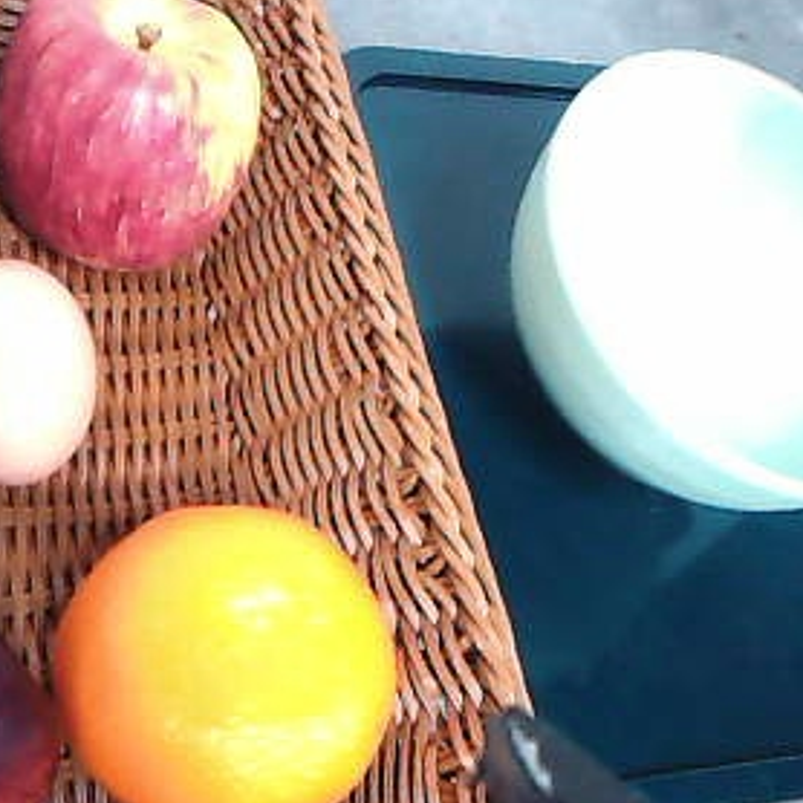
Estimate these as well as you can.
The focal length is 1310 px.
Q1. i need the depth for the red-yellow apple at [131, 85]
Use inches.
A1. 12.7 in

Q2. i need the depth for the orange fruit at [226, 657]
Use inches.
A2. 10.8 in

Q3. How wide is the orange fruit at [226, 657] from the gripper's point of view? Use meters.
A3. 0.074 m

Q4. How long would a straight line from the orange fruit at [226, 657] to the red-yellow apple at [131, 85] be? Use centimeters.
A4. 14.3 cm

